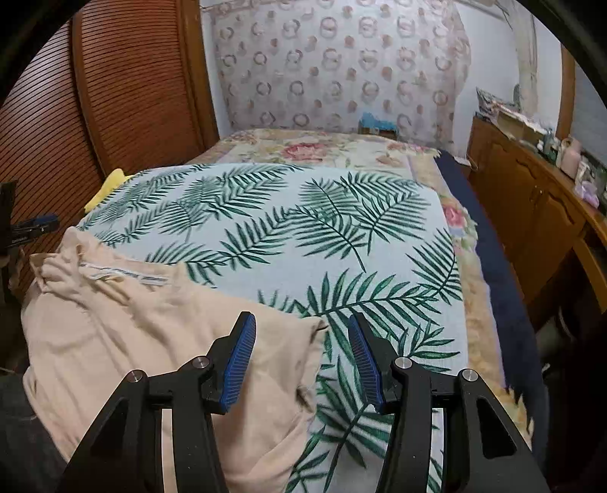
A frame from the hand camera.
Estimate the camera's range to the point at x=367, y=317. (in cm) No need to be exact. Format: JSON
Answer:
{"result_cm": 22}
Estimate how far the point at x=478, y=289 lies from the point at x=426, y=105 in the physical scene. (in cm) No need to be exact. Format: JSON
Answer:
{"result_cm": 177}
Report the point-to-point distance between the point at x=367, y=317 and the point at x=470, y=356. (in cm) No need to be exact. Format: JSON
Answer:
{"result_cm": 38}
